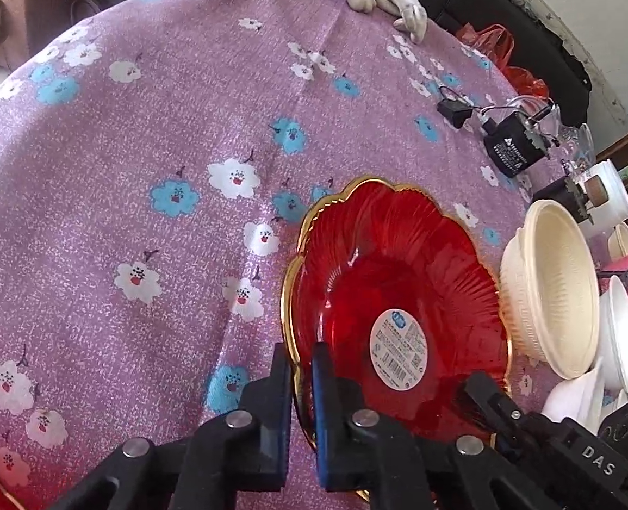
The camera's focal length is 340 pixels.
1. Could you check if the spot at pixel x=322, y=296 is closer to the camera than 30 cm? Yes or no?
Yes.
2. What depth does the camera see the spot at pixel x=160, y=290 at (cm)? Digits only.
13.2
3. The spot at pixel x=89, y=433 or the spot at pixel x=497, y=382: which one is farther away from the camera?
spot at pixel x=497, y=382
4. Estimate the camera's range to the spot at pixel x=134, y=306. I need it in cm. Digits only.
12.5
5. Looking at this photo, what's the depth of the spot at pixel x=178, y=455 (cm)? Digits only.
6.5
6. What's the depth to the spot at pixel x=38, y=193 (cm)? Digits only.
11.4
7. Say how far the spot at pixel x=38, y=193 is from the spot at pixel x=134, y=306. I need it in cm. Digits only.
7.4
